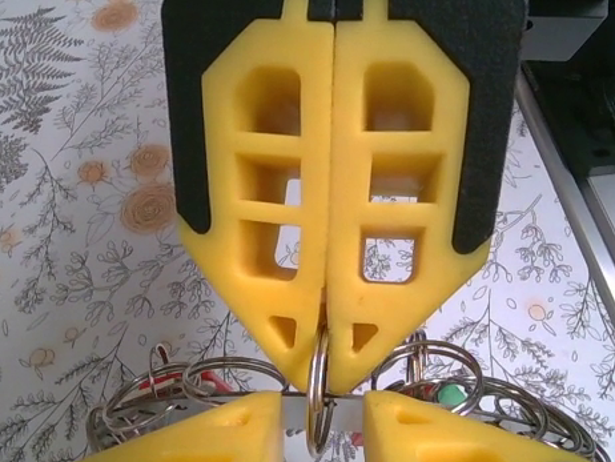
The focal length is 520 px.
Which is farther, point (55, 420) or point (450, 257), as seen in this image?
point (55, 420)

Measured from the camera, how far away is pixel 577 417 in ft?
0.811

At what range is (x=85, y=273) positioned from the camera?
311 mm

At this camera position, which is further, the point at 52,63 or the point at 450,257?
the point at 52,63

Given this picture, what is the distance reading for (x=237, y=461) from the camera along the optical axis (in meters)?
0.069

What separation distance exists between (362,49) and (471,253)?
0.035 m

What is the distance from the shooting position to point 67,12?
1.499 feet

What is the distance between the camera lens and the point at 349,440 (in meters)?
0.248

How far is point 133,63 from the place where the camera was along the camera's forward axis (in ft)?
1.356

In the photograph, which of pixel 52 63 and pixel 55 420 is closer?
pixel 55 420

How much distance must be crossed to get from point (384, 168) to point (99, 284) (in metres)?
0.263

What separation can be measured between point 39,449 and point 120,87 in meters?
0.260

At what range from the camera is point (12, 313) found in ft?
0.983

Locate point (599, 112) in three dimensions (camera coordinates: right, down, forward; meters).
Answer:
(0.192, -0.078, 0.335)

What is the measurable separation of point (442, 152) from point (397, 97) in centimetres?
1.4

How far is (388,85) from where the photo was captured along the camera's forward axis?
8.1cm

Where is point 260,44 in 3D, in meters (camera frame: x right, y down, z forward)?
(-0.007, -0.028, 0.078)
